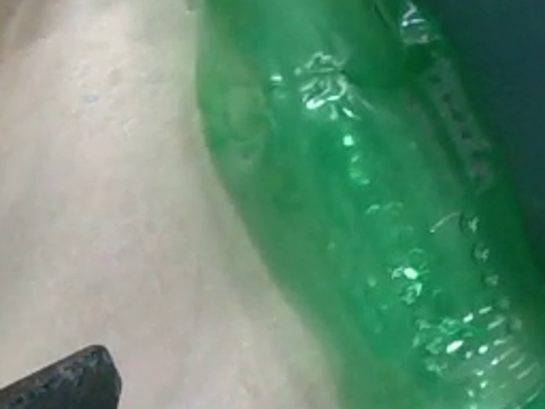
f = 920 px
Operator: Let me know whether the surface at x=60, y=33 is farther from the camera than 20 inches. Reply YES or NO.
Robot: NO.
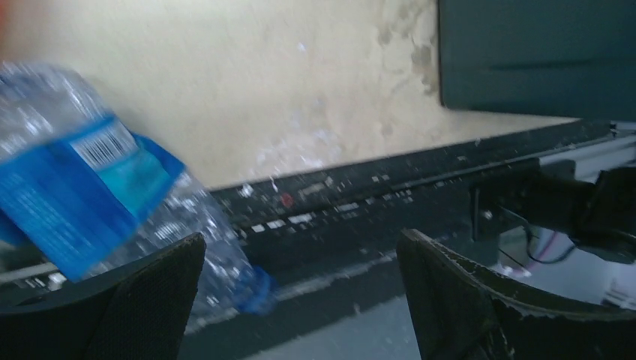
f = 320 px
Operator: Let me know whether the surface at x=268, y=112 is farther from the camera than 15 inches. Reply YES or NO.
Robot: NO.
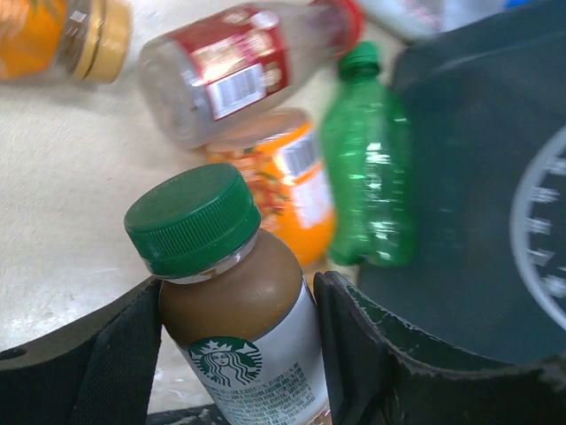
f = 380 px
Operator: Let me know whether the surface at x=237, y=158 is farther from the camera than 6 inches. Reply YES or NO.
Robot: YES.
